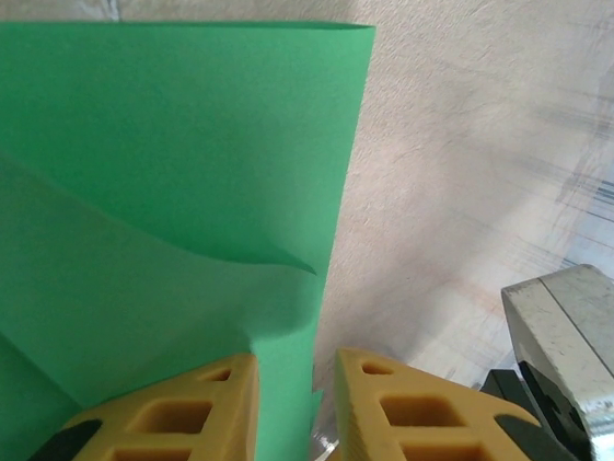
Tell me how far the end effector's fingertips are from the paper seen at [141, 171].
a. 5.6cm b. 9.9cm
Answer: a
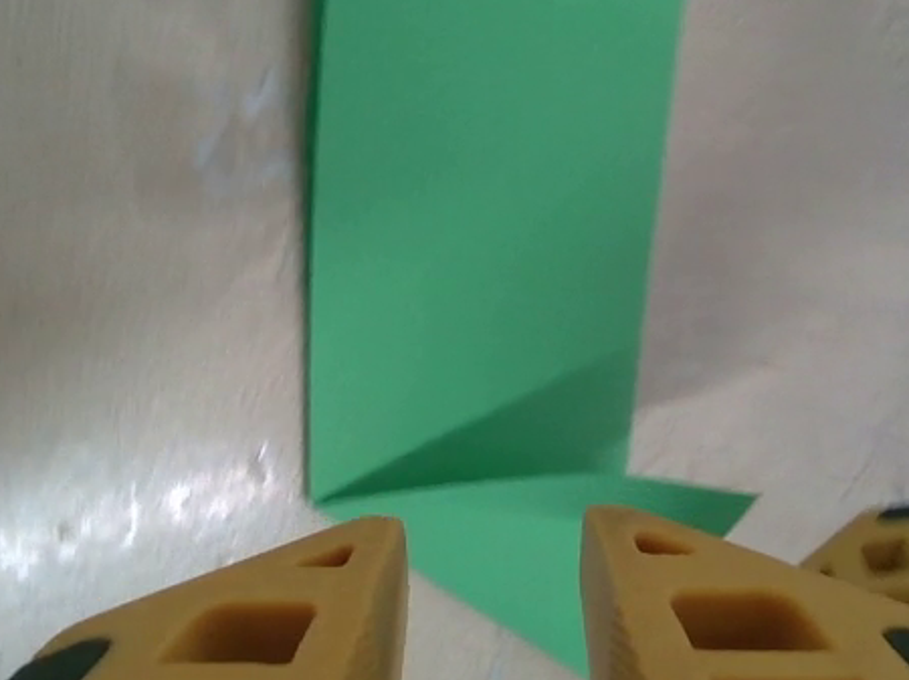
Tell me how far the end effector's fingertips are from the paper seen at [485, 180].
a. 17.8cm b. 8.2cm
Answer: b
